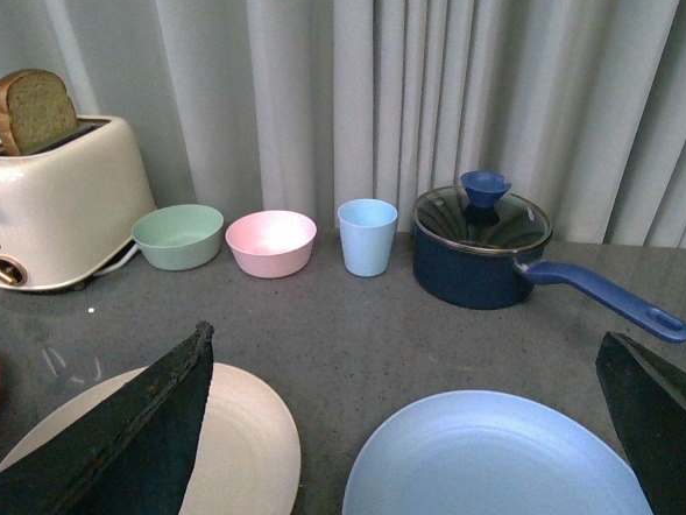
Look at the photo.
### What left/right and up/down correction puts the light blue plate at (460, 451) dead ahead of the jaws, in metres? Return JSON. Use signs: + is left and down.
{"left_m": -0.071, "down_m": 0.268}

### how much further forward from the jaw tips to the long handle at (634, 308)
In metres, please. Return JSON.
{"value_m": 0.257}

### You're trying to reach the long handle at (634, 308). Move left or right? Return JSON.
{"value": "right"}

